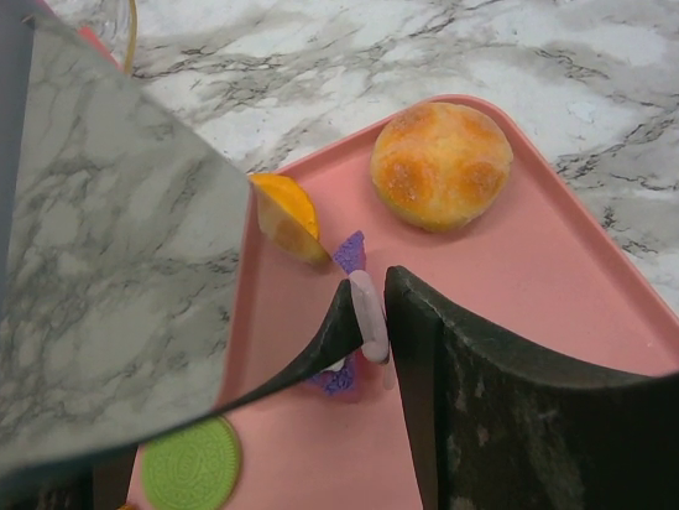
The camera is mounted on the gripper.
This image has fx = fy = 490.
**Moving the center of a region of interest from the bun at (442, 164) over to the green macaron at (188, 463), is the horizontal move to the left or right?**
left

**In a left-to-right mirrored copy of this picture, which half holds the bun at (442, 164): right or left?**
left

**Rotating the picture 90 degrees counterclockwise, which would sit farther left, the bun at (442, 164) or the green macaron at (188, 463)?**
the bun

**With zero at the image's left edge, would a horizontal ruler reading at the green macaron at (188, 463) exceed one at the orange cake at (297, 203)?**
no

**Using top-left origin pixel coordinates, which of the orange cake at (297, 203) or the green macaron at (188, 463) has the maximum vertical coordinate?**
the green macaron

**If I flick the pink tray at (541, 275) sideways toward whichever left-or-right border of the image is farthest, does it go right or left?**
left

